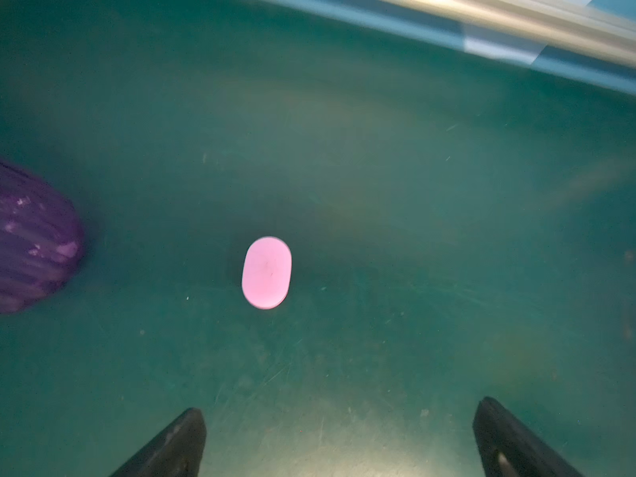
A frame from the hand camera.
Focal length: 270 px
Operator: Find which of the surface at (50,345) and the surface at (105,171) lies farther from the camera.
Robot: The surface at (105,171).
Operator: Would you say the surface at (233,276) sits under 17 centimeters away from the camera?
Robot: No.
Operator: More than 50 centimeters between the camera and the surface at (590,330)?
Robot: No.
Operator: Distance from camera to the surface at (446,76) minus distance to the surface at (428,359): what is it?
Robot: Around 12.8 centimeters.
Operator: Tell me if the surface at (30,345) is nearer to the camera than 40 centimeters.
Robot: Yes.
Operator: Give me the direct distance from the surface at (590,330) to the surface at (446,76).
Robot: Around 36.3 centimeters.
